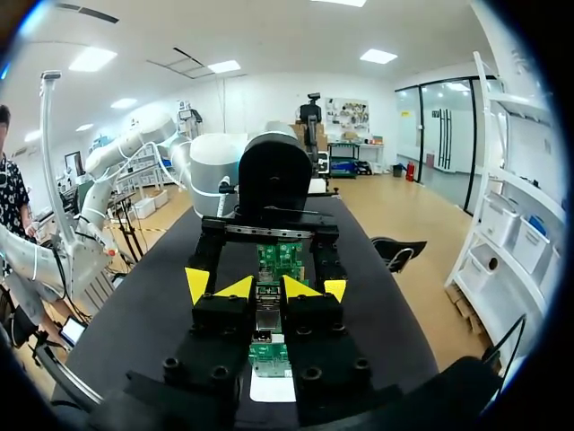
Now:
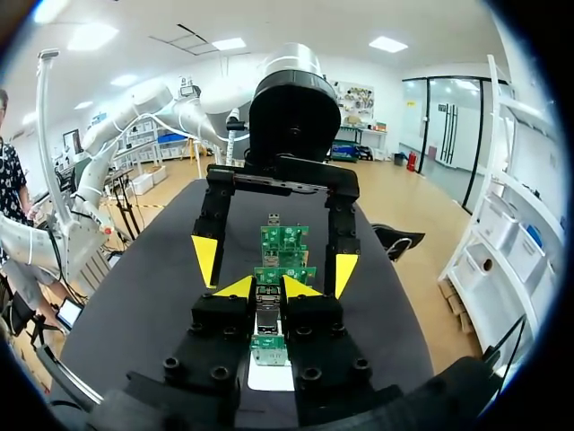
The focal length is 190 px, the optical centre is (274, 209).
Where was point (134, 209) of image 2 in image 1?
[137, 233]
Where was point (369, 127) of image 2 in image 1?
[365, 141]
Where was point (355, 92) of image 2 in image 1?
[350, 108]
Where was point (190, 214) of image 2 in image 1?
[191, 237]
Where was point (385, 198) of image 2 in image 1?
[386, 211]
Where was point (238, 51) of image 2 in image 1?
[233, 74]
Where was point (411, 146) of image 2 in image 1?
[408, 156]
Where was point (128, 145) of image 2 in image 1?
[130, 169]
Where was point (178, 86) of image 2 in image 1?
[177, 110]
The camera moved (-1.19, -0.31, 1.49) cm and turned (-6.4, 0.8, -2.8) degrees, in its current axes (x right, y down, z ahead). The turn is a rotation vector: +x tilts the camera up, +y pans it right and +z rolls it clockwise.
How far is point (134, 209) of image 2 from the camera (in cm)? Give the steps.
Match in image 1: (137, 233)
Lens distortion: too large to triangulate
Depth by eye ≈ 214.3 cm
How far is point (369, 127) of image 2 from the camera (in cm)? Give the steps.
Match in image 1: (365, 141)
Lens distortion: too large to triangulate
Depth by eye ≈ 370.3 cm
